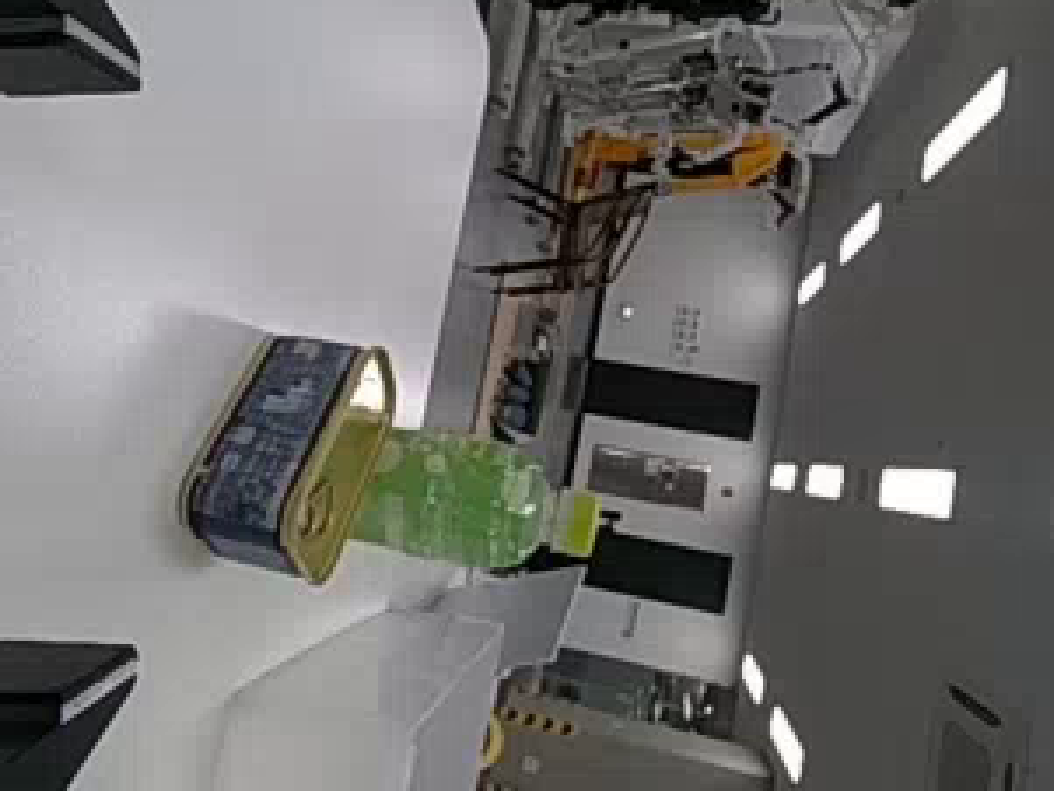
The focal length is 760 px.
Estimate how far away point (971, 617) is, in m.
3.79
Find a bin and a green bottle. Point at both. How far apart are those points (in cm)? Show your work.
Bin: at (365, 698), depth ≈ 37.1 cm
Green bottle: at (449, 498), depth ≈ 34.5 cm
Gap in the image plane ≈ 11.2 cm
Depth gap = 37.1 - 34.5 = 2.6 cm
Total distance = √(gap in the image plane² + depth gap²) = √(11.2² + 2.6²) = 11.5 cm
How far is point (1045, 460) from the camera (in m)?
3.36
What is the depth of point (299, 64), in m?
0.34
